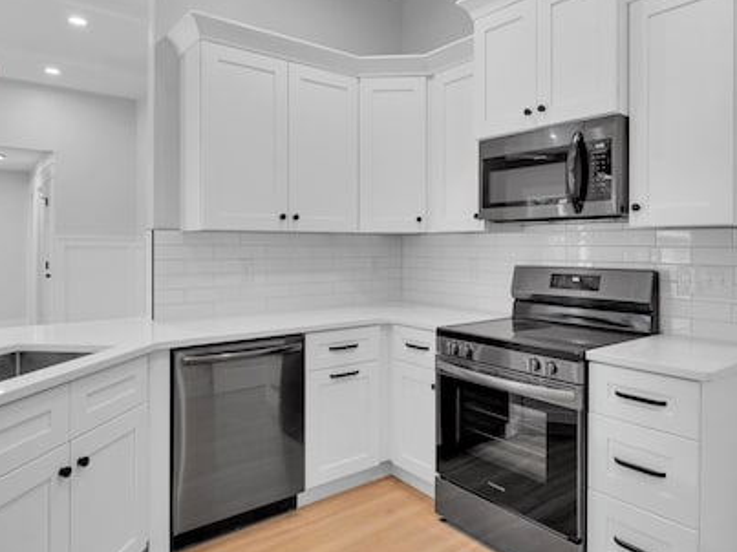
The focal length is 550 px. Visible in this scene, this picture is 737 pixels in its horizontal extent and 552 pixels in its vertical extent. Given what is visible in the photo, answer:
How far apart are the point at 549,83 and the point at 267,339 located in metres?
1.78

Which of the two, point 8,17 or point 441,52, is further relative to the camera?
point 8,17

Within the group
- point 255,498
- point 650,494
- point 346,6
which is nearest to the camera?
point 650,494

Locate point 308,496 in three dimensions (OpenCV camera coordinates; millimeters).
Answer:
(-306, 1144, 2979)

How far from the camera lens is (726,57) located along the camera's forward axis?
6.35ft

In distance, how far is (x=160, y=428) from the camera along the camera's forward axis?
8.01ft

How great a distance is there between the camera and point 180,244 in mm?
3079

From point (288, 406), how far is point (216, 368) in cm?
44

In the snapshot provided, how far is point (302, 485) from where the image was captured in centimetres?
288

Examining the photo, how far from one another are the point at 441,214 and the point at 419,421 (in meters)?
1.17

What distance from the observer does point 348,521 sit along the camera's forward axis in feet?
9.18

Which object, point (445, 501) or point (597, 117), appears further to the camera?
point (445, 501)

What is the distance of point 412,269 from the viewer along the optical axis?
3.93 metres

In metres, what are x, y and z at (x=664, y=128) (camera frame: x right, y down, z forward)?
(1.19, -0.59, 2.11)

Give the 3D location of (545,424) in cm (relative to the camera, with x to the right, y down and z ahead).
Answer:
(72, 60, 222)

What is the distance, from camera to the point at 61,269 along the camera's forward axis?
6.02 m

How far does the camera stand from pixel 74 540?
1989 millimetres

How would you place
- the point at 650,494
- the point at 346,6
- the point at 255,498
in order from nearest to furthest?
the point at 650,494
the point at 255,498
the point at 346,6

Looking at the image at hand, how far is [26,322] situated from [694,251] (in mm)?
8325

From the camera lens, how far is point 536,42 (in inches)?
96.6

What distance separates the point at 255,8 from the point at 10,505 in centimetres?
275

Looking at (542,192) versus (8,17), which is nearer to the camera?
(542,192)

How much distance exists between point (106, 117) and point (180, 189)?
396 cm
